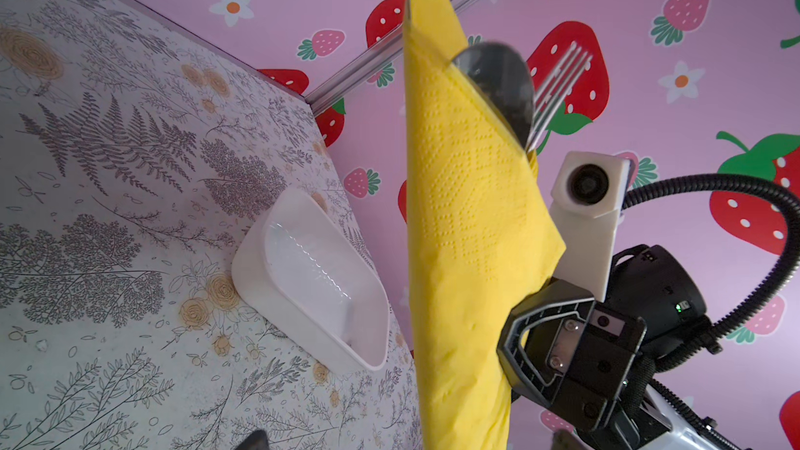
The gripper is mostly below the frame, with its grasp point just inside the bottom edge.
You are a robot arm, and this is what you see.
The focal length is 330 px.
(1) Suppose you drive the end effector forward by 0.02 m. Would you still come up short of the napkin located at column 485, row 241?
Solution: Yes.
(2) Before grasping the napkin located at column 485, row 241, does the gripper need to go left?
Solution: No.
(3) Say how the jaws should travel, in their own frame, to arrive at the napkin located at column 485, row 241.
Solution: 0.026 m right, then 0.042 m up, then 0.041 m forward.
